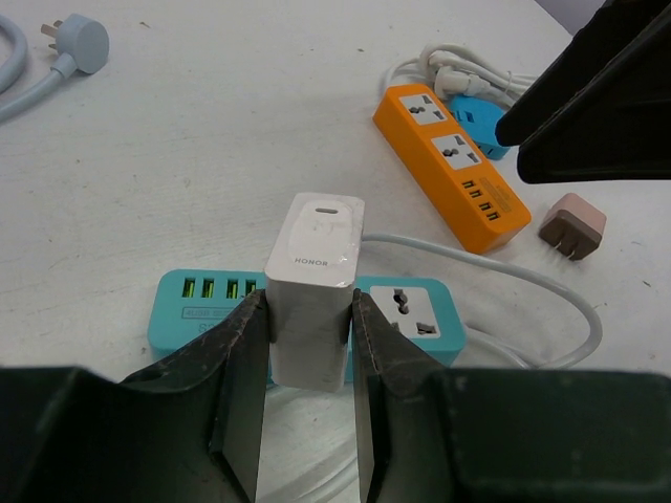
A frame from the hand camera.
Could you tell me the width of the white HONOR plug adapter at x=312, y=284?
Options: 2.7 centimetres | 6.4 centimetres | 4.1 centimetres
2.7 centimetres
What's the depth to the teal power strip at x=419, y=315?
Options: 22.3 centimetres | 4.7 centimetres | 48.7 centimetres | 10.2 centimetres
22.3 centimetres
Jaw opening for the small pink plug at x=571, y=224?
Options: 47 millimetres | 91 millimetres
47 millimetres
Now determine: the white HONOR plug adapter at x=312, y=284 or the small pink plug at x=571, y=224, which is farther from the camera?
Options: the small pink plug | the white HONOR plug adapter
the small pink plug
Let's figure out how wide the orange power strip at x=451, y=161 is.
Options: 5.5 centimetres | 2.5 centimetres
5.5 centimetres
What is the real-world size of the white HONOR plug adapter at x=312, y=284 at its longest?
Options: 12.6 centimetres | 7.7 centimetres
7.7 centimetres
